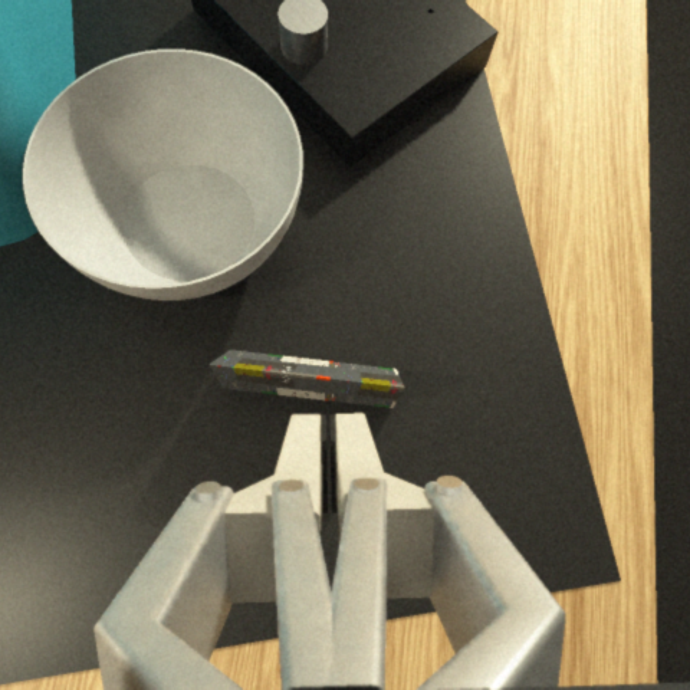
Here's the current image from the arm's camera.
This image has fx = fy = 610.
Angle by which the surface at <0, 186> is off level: 90°
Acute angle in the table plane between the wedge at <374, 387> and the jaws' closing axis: 8°
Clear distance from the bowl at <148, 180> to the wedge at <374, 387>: 4 cm
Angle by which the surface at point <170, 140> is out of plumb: 39°
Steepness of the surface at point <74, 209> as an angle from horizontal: 60°
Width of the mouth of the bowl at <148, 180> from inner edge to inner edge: 15 cm
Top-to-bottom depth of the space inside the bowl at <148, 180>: 7 cm
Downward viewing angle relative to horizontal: 72°
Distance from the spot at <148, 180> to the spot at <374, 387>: 21 cm
